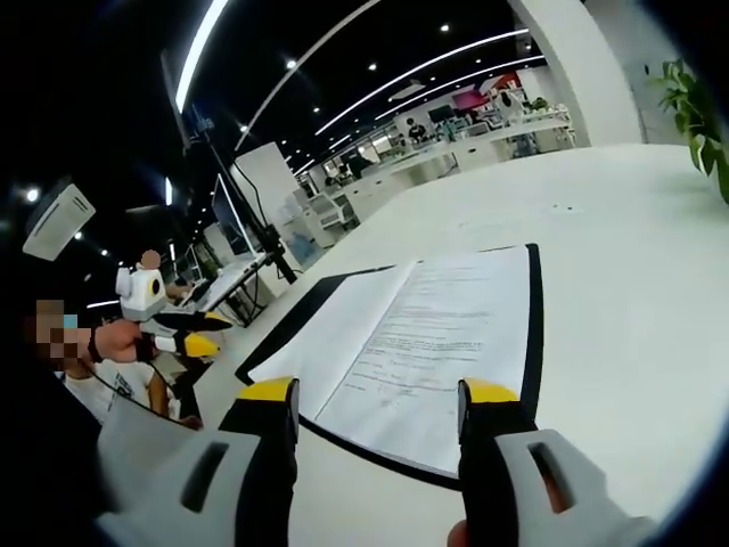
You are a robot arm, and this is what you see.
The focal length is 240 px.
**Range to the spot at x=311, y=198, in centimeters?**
around 334.5 cm

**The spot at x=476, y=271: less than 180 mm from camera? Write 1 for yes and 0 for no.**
0

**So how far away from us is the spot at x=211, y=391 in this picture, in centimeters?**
around 37.9 cm

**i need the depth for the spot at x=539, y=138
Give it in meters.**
around 3.063 m

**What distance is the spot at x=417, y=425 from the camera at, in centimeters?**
around 17.0 cm

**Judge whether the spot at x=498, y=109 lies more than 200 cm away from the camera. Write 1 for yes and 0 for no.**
1

